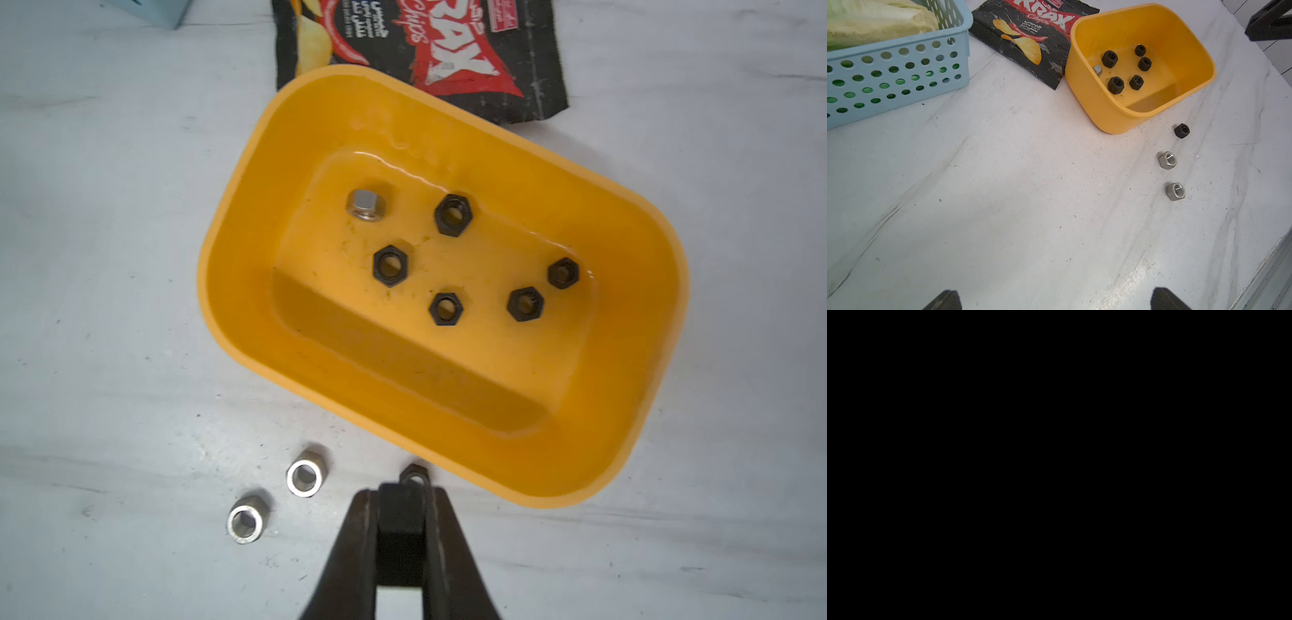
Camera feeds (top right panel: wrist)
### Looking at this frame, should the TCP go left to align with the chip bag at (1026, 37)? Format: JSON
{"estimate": true}

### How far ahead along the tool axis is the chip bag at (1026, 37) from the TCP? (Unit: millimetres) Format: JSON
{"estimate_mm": 304}

